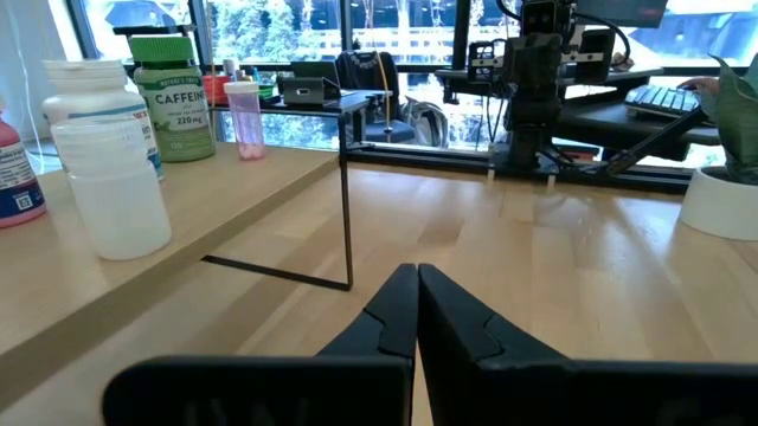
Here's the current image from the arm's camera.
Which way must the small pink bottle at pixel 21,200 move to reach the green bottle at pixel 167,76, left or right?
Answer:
Right.
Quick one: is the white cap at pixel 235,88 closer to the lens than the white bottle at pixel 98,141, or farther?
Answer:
Farther.
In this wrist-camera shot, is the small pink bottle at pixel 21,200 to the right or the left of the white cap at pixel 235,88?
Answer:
Left.
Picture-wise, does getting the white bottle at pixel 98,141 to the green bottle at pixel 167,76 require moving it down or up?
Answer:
Up.
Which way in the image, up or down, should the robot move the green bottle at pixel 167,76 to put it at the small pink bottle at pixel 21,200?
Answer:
Down.
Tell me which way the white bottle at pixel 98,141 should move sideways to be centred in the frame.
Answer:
Right.
